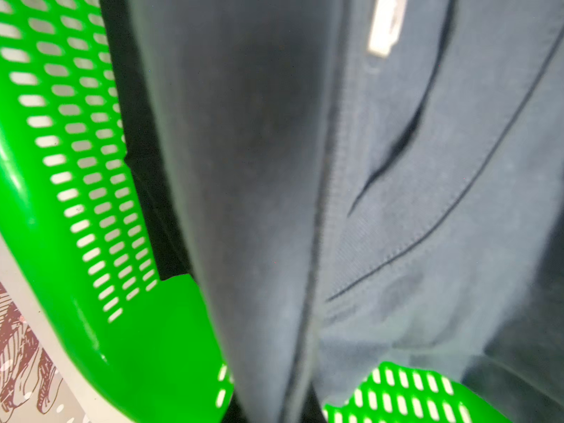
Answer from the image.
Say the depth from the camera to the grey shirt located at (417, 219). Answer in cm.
approx. 8.1 cm
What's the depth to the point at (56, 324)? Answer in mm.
approx. 110 mm
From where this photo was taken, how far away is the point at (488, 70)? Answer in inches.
approx. 2.7 in
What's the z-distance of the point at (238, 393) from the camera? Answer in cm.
approx. 6.6 cm
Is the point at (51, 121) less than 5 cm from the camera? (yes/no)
no
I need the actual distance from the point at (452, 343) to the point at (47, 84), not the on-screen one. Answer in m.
approx. 0.208 m
